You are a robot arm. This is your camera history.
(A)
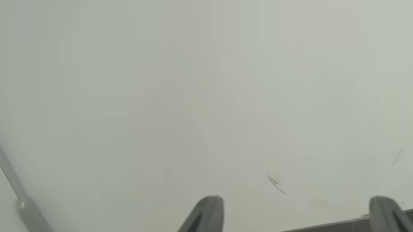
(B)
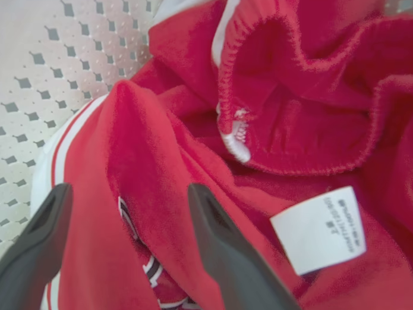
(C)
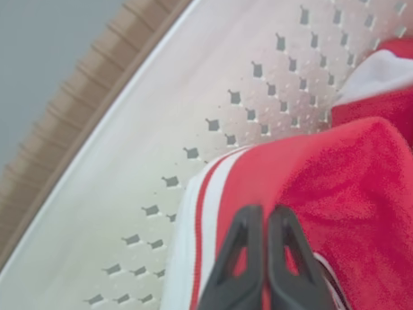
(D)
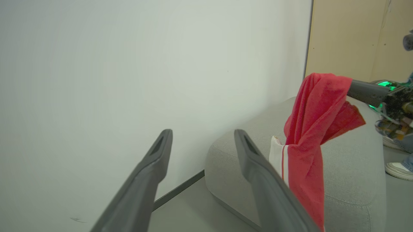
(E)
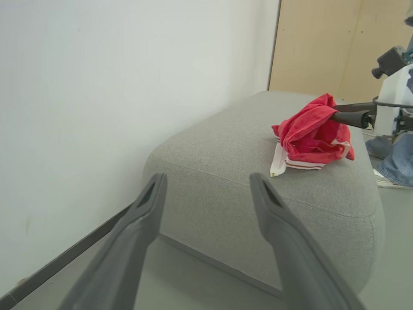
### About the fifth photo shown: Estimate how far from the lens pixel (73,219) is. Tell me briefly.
24.8 in.

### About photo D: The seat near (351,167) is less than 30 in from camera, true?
Yes

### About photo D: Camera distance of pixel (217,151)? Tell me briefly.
Roughly 25.7 in.

